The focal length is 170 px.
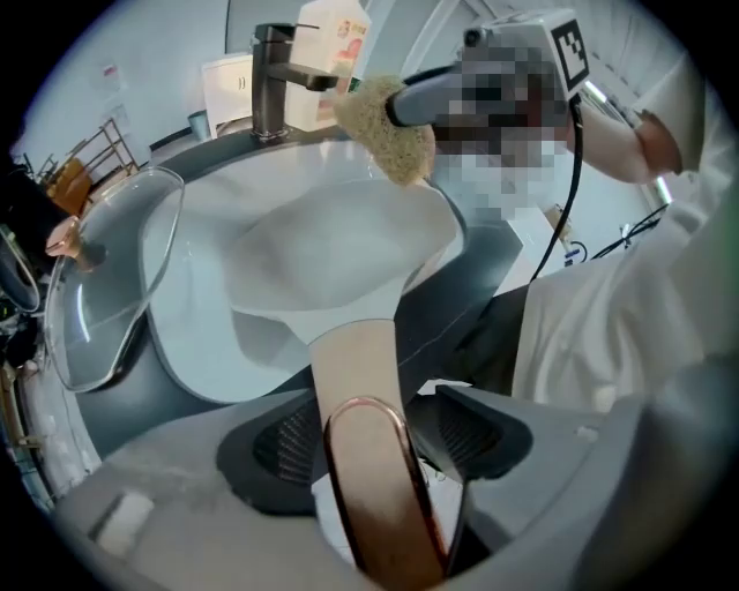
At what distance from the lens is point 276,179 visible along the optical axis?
0.222 m

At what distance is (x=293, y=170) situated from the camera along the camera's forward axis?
23.3 cm

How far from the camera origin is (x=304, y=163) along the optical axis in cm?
24.0
